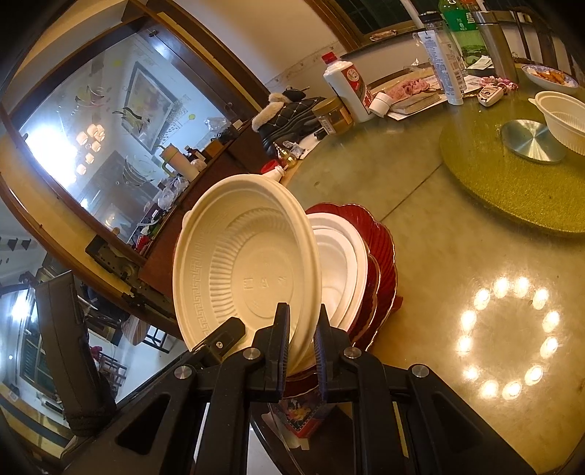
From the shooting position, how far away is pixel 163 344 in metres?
1.977

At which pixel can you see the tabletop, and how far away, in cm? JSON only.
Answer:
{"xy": [431, 227], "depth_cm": 23.1}

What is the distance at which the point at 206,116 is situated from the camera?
125.4 centimetres

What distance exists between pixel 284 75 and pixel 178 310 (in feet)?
6.458

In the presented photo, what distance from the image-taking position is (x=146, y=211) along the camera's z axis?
1053 mm

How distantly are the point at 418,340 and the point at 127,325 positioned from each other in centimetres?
235.0

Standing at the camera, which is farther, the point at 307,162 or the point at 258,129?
the point at 258,129

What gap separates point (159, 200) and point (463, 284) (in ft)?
4.219

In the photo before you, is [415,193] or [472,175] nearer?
[472,175]

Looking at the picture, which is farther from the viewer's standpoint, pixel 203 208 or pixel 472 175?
pixel 472 175

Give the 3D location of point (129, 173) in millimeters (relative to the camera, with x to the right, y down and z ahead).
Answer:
(-954, -441, 947)

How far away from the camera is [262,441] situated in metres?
0.174

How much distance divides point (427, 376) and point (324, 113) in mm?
505

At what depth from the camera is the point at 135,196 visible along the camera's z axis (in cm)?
99.3

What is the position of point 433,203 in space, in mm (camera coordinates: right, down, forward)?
(173, -61, 247)

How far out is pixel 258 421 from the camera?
0.194 m

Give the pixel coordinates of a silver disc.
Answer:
(530, 141)

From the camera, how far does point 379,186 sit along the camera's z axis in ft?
1.070

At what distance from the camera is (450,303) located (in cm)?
17.3

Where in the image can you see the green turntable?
[512,183]
